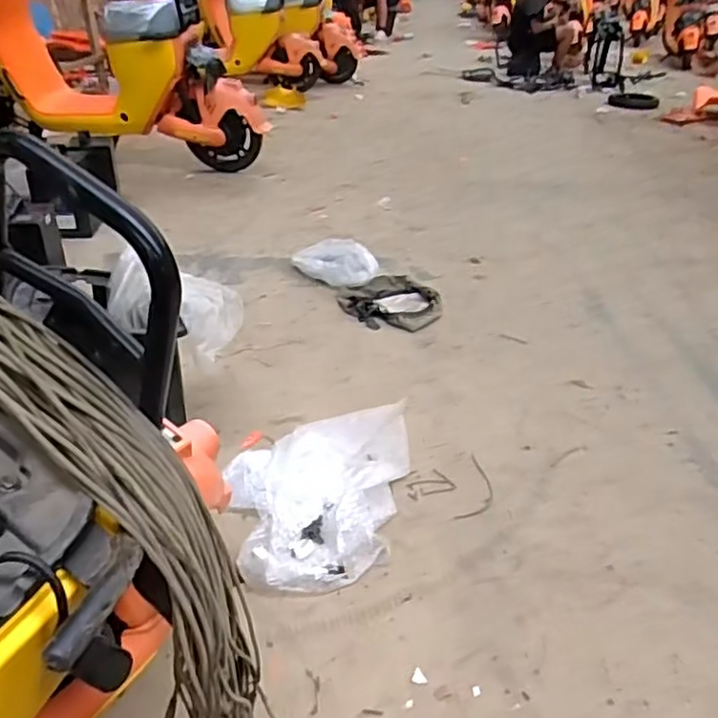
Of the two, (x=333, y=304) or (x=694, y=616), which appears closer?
(x=694, y=616)

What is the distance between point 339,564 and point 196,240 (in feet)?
4.73

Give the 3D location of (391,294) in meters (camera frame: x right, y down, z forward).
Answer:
(0.096, -0.188, 1.886)

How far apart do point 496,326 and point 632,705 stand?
1.09m

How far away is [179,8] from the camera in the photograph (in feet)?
8.24

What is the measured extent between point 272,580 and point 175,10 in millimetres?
2318

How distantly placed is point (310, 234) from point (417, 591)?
1547mm

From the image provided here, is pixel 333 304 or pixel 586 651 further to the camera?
pixel 333 304

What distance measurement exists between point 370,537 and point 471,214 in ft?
5.11

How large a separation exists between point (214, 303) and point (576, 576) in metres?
0.80

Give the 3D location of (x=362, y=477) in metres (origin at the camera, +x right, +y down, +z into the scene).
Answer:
(0.006, 0.223, 1.210)

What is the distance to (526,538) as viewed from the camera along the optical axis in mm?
1148

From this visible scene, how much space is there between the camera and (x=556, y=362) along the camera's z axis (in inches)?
65.84

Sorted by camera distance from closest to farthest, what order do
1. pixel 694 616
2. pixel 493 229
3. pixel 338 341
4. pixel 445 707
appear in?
pixel 445 707 < pixel 694 616 < pixel 338 341 < pixel 493 229

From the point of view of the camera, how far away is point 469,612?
1.01m

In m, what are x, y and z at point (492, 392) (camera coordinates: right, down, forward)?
(0.313, 0.080, 1.517)

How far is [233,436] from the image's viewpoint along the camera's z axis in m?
1.34

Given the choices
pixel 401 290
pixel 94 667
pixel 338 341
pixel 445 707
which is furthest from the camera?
pixel 401 290

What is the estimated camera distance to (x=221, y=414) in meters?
1.39

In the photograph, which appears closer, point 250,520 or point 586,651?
point 586,651

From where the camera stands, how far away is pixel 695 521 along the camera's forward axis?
46.83 inches

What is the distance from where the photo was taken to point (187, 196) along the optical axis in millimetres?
2462

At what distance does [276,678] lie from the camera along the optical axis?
90.5 cm
